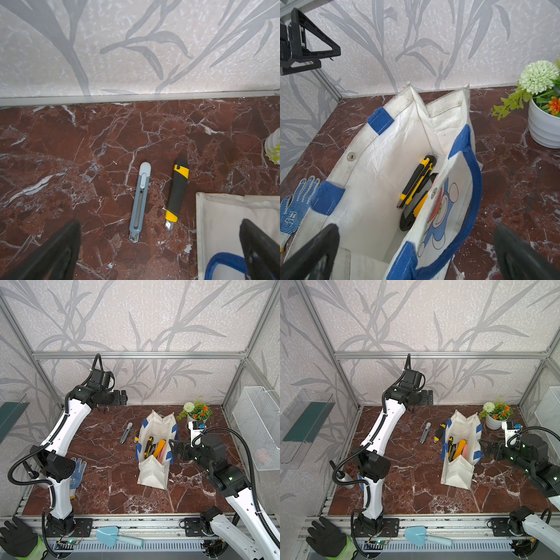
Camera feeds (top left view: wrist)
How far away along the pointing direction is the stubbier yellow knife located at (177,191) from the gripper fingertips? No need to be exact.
227 mm
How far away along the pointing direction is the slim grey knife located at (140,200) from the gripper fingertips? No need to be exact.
206 mm
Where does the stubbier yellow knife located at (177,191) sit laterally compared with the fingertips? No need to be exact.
38 mm to the right
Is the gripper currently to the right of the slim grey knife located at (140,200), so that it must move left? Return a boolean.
True
